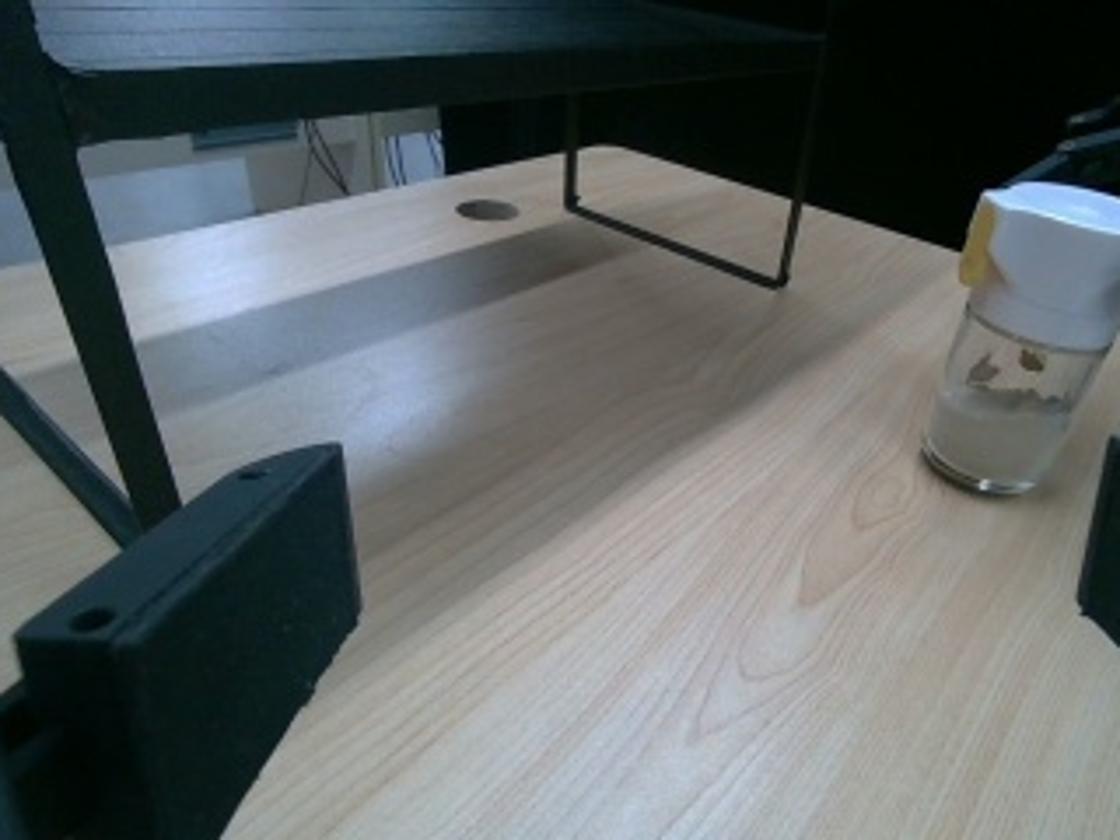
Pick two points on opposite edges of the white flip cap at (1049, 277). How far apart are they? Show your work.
True size ≈ 8.0 cm
Edge pixels: (1026, 337), (1083, 190)
Size in the image = √((1083 - 1026)² + (337 - 190)²) = 158 px
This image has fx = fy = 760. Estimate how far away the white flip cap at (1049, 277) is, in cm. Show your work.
Distance = focal length × true size / size in the image = 760 × 8.0 / 158 = 38.5 cm
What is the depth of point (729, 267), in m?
0.699
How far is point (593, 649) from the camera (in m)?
0.314
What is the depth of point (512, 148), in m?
1.558
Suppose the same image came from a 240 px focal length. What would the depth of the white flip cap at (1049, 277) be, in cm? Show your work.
Distance = focal length × true size / size in the image = 240 × 8.0 / 158 = 12.2 cm
